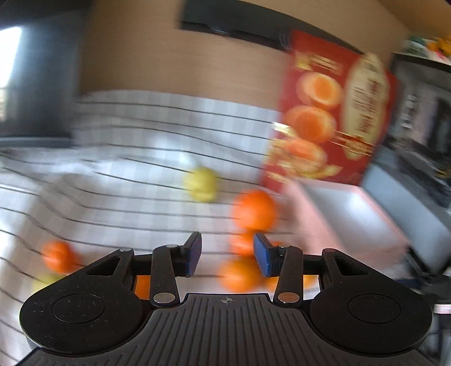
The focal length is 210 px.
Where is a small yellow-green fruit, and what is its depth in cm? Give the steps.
Location: (201, 182)
Endpoints: (201, 166), (201, 201)
Span in the image = 201 − 166 = 35 px
Physical span ≈ 6.0 cm
Depth = focal length × physical span / span in the image = 210 × 6.0 / 35 = 36.0 cm
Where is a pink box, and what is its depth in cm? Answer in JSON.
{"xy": [338, 216], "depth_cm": 41.8}
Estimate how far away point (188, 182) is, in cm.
35.2
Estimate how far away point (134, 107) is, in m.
0.39
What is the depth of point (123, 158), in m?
0.36
